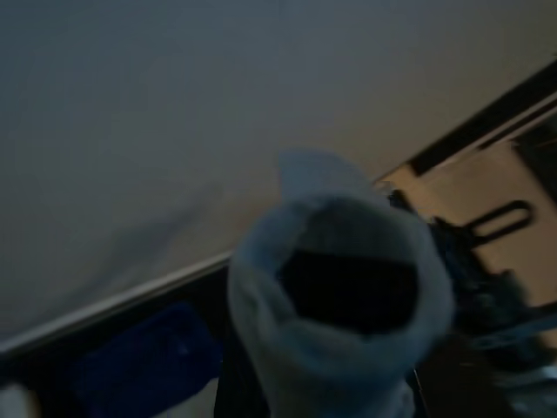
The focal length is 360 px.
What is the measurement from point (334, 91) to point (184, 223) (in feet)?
0.750

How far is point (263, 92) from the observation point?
26.9 cm

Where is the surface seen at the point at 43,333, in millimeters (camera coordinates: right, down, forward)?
(-338, 179, 507)

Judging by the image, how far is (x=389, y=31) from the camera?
0.949ft

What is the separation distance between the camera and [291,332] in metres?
0.076

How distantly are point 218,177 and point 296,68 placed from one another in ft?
0.475

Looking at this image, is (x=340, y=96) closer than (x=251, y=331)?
No

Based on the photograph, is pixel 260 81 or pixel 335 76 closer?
pixel 260 81

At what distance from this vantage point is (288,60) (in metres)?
0.250

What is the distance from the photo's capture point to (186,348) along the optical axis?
713 millimetres

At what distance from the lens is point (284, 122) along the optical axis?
334 millimetres

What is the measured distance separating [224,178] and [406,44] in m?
0.215

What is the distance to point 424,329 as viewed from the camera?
0.230 ft

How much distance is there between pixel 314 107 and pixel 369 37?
0.080 m

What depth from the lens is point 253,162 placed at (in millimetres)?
377

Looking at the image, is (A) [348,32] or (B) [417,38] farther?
(B) [417,38]

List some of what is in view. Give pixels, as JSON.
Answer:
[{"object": "dustpan", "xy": [144, 370]}]

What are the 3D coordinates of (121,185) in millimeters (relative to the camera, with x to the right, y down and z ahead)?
(-123, -17, 275)
